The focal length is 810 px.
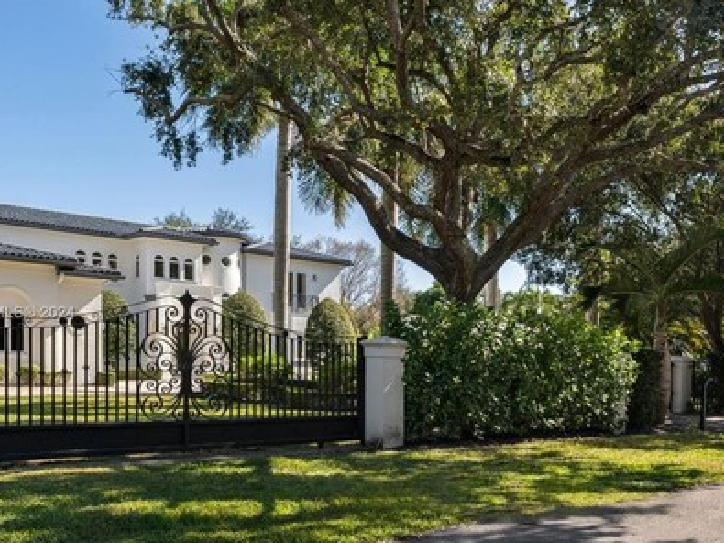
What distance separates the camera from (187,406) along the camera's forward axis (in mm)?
10480

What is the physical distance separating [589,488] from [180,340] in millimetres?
5384

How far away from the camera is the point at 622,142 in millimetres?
15107

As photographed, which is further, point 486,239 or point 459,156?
point 486,239

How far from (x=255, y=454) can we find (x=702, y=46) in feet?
26.0

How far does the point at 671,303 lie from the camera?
1766 cm

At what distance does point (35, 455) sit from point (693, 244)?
12.7 meters

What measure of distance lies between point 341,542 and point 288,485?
84.6 inches

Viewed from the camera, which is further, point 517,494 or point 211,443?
point 211,443

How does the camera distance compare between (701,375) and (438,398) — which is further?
(701,375)

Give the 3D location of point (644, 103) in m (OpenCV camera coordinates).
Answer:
(4.50, -2.67, 12.80)

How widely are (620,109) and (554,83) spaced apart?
8.03 ft

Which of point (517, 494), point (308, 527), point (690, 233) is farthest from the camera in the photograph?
point (690, 233)

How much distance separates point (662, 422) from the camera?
15834 mm

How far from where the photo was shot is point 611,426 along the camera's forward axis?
14201mm

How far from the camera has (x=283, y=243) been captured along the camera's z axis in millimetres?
25338

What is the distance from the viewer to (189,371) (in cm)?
1046

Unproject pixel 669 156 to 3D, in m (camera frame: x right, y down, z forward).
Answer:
(6.17, -2.30, 15.99)

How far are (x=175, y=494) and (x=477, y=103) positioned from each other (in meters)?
8.21

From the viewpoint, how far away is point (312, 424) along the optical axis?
37.4ft

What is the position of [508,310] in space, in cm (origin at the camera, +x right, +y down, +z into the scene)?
(243, 65, 1330)

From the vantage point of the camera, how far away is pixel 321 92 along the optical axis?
1642cm

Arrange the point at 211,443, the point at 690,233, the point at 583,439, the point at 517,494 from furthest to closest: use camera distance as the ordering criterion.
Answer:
the point at 690,233, the point at 583,439, the point at 211,443, the point at 517,494
